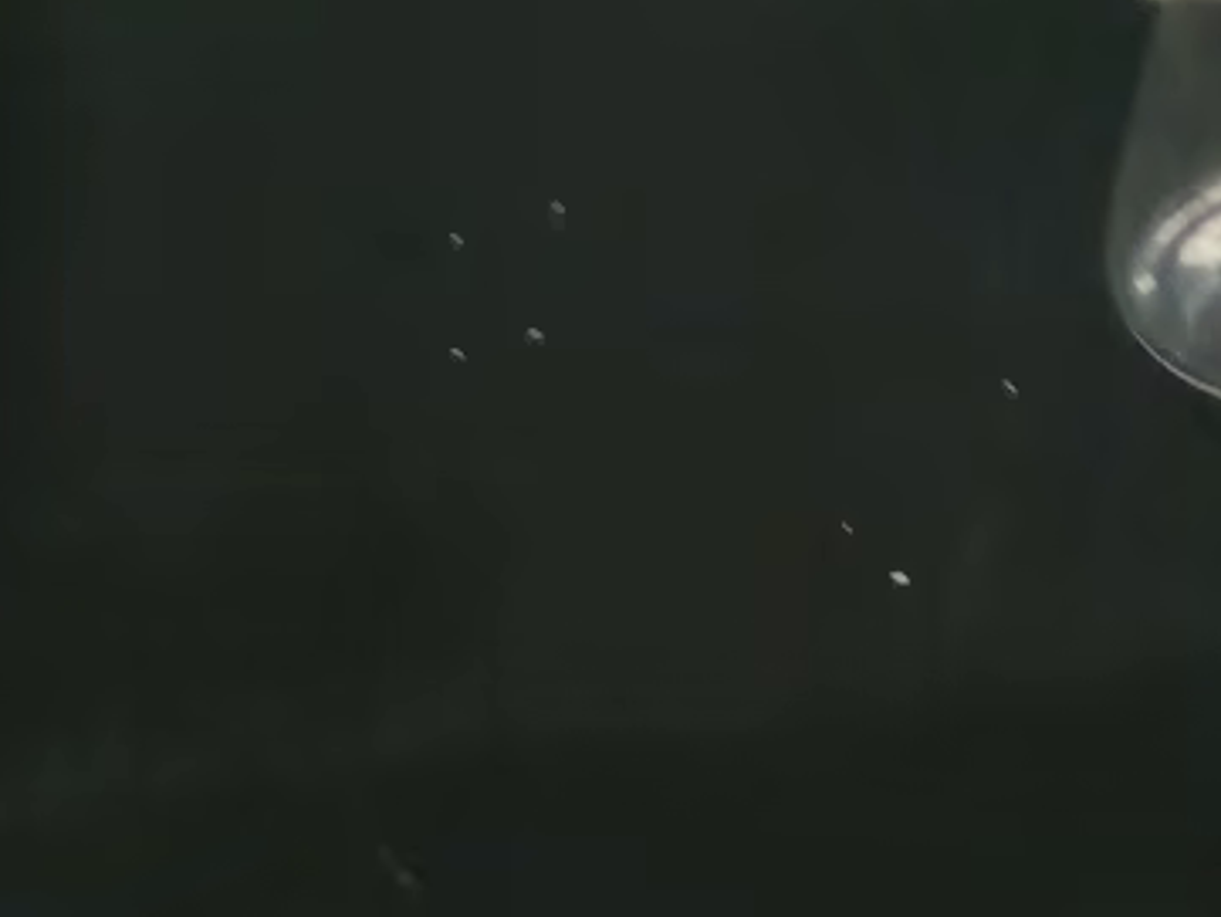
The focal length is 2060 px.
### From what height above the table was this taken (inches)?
Approx. 9.5 inches.

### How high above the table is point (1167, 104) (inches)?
Approx. 1.7 inches.

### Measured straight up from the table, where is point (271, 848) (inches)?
Approx. 0.0 inches.

